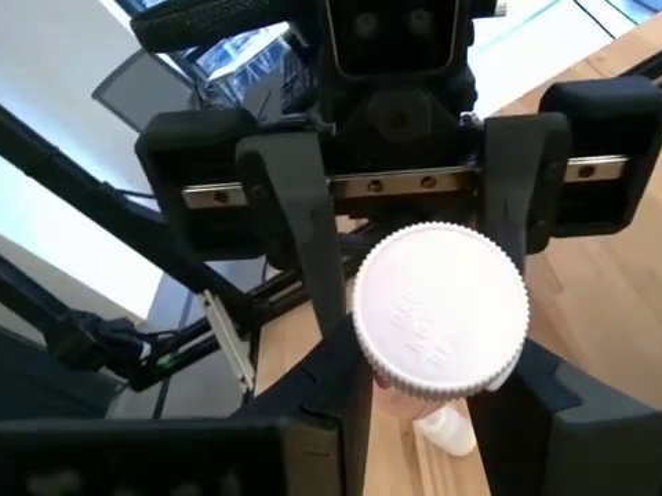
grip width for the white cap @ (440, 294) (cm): 2.7
